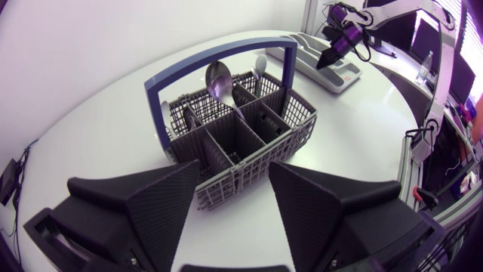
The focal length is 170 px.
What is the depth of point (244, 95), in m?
0.298
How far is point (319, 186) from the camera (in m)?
0.053
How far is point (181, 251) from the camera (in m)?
0.204
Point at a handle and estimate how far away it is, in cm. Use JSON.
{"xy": [200, 60], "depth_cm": 15.2}
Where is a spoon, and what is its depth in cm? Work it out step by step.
Location: (216, 78)
Endpoints: (211, 96), (232, 89)
Apparent size = √((232 − 211)² + (96 − 89)²) = 22 px
Real size ≈ 2.9 cm
Distance = focal length × real size / apparent size = 170 × 2.9 / 22 = 22.4 cm
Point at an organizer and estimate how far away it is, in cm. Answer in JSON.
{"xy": [234, 144], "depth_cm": 28.8}
